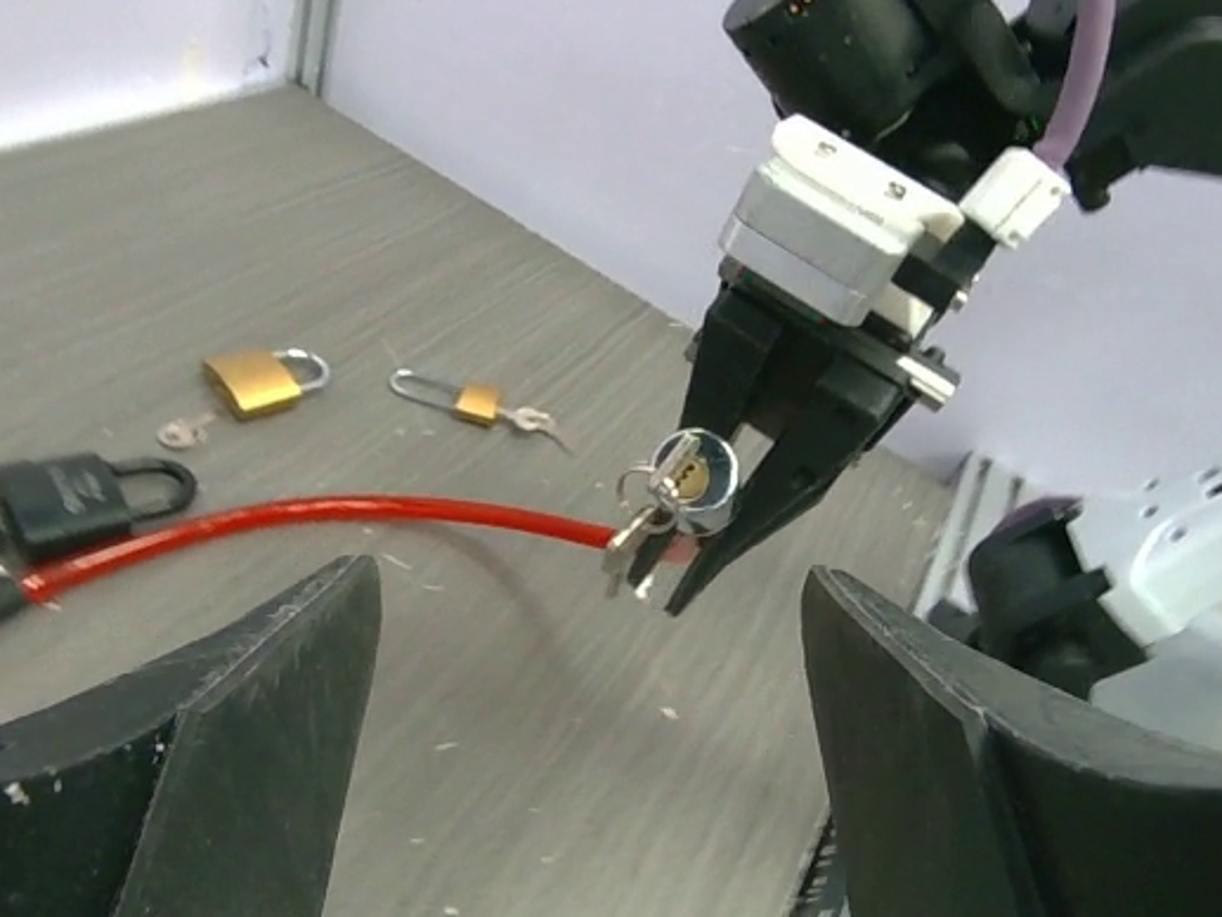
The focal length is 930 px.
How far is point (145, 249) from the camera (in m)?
0.632
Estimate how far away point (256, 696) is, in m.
0.096
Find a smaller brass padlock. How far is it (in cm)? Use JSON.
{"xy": [256, 381], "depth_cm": 55.1}
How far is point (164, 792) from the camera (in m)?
0.077
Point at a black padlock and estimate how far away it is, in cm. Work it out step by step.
Pixel: (62, 506)
Edge pixels: (4, 515), (197, 483)
Apparent size = √((197 - 4)² + (515 - 483)²) = 196 px
True size ≈ 9.1 cm
Depth = focal length · true size / apparent size = 930 · 9.1 / 196 = 43.2 cm
